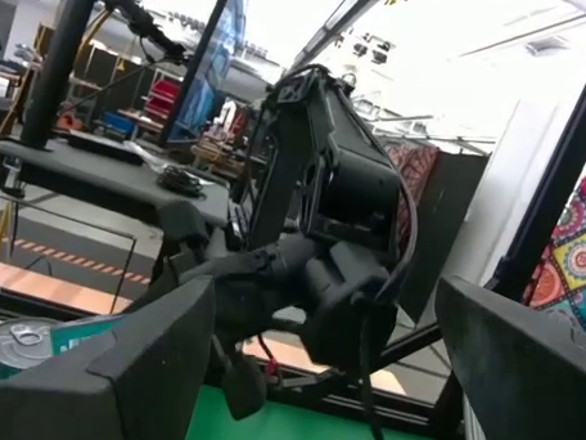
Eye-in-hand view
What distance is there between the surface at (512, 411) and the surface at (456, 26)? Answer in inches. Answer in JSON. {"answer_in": 189.3}
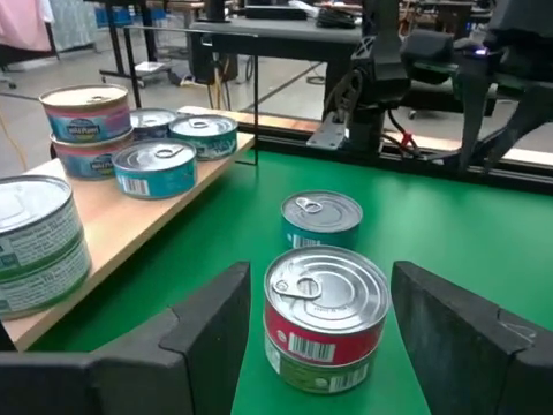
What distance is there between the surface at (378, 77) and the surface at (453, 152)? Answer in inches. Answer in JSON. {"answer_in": 6.1}
